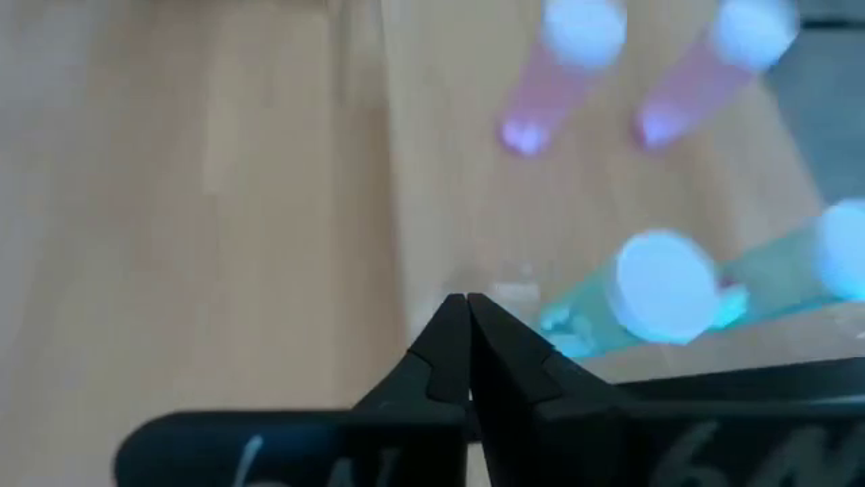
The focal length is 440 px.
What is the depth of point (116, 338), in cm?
27.5
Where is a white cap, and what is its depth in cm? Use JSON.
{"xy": [662, 291], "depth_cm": 10.6}
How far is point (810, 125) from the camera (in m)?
1.599
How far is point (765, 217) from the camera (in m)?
0.192
